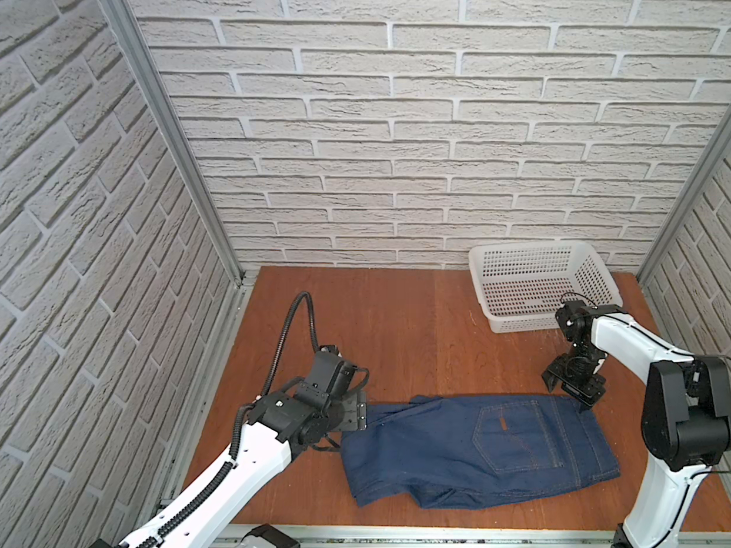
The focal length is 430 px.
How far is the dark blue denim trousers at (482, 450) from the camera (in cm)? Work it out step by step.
Endpoints: (480, 395), (483, 504)
Actual size ≈ 21.5 cm
Size in pixels = √((483 - 480)² + (504 - 395)²) = 109 px
Distance from the camera = focal length · actual size / size in pixels = 430 · 21.5 / 109 = 84.8 cm
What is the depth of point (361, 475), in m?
0.779
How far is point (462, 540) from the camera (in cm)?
82.5
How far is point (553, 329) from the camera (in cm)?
113.0
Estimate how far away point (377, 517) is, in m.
0.822
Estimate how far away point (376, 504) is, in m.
0.832
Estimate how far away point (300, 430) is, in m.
0.540
